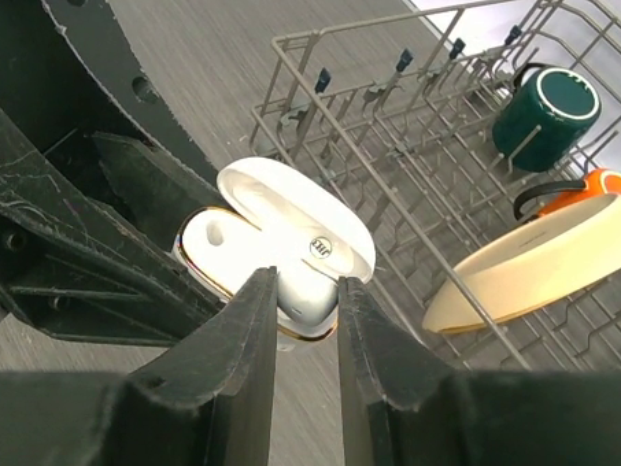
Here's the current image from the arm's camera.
How far into the scene is the open charging case near (294, 226), counting from the camera?
(A) 23.4 inches (B) 12.2 inches (C) 6.3 inches (D) 45.1 inches
(C)
Where along the depth axis is the surface at (432, 36), counting from the camera?
(A) 29.5 inches (B) 46.8 inches
(A)
Estimate how far the surface at (432, 36) lies from the open charging case near (294, 226) in the physical scene.
(A) 26.5 inches (B) 58.3 inches
(A)
Which is closer to the camera if you compare the surface at (25, 448) and the surface at (207, 313)?
(A) the surface at (25, 448) (B) the surface at (207, 313)
(A)
